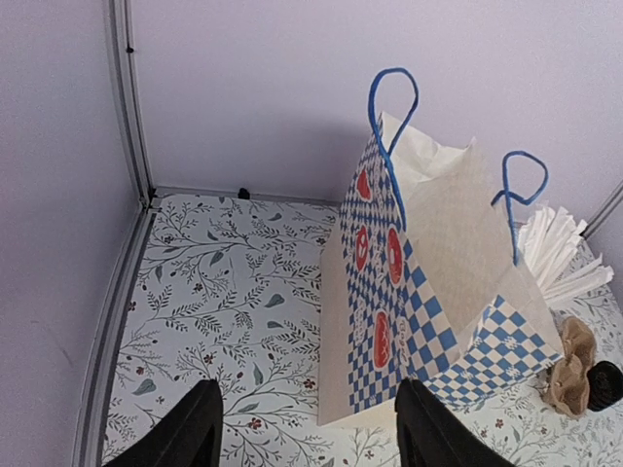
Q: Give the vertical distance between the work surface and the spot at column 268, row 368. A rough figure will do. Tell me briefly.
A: It's 0.00 m up.
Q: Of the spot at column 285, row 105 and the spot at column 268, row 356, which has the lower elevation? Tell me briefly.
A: It's the spot at column 268, row 356.
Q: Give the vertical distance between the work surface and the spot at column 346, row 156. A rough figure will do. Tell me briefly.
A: It's 0.10 m up.
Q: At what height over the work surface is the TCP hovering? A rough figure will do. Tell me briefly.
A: The tips are 0.34 m up.
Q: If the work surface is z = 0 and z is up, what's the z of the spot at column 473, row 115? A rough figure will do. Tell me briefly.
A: It's 0.23 m up.
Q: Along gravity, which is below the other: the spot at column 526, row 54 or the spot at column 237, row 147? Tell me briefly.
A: It's the spot at column 237, row 147.
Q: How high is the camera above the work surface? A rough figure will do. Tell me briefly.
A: The camera is at 0.44 m.
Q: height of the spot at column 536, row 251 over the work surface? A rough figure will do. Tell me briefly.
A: It's 0.17 m up.
